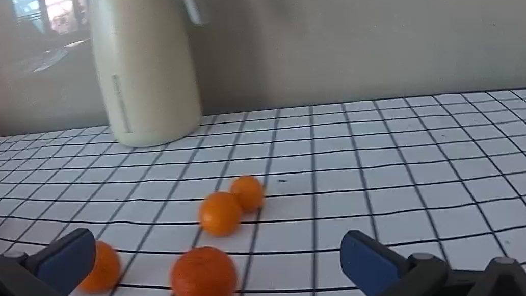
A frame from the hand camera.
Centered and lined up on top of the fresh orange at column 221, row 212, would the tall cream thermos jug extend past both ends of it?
yes
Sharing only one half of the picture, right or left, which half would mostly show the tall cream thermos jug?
left
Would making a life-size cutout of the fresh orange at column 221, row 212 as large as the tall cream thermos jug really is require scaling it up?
yes
